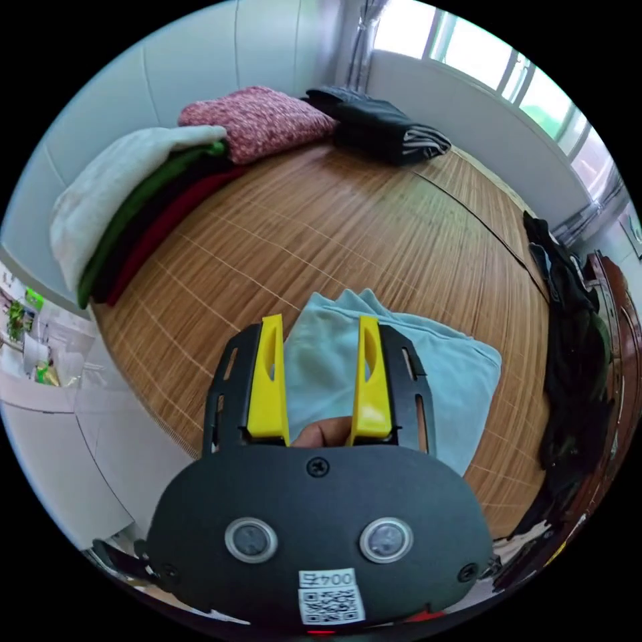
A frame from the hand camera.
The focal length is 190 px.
Point 233,420 appears at a camera distance of 61 millimeters.
The distance from the camera to point 418,254 comes out to 277 millimeters.
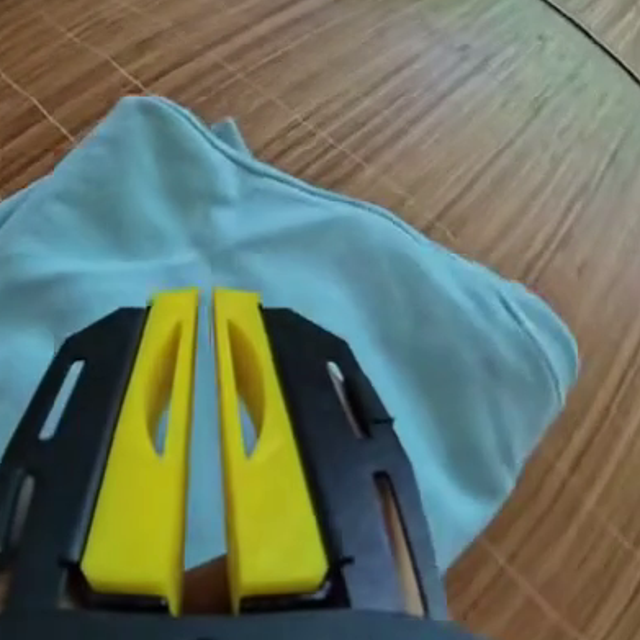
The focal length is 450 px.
Point 504,378 appears at a camera distance of 209 millimeters.
The distance from the camera to point 102,71 comes out to 280 millimeters.
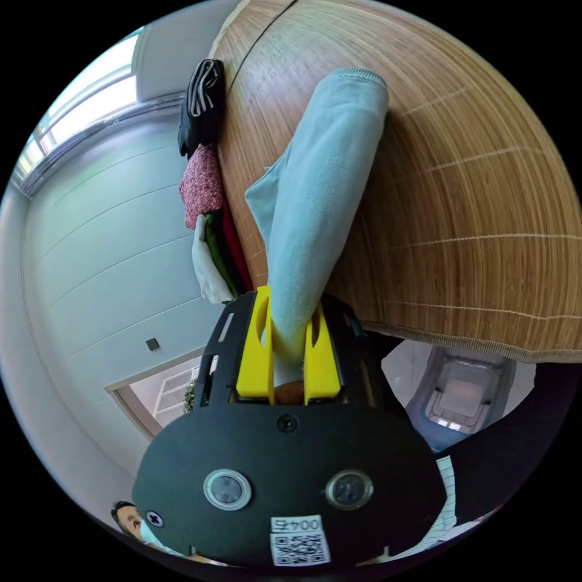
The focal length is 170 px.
Point 421,194 appears at a camera distance of 111 millimeters.
The distance from the camera to point 145,325 comes out to 1085 millimeters.
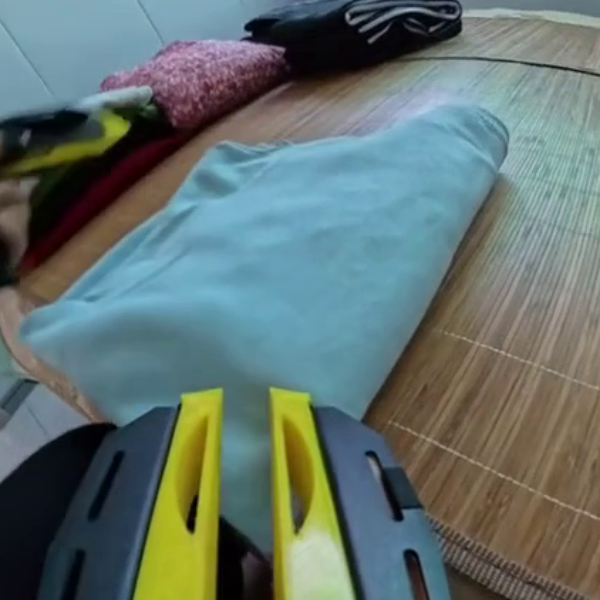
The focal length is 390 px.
Point 438,118 appears at a camera distance of 317 millimeters.
The distance from the camera to point 431,410 comes out to 185 millimeters.
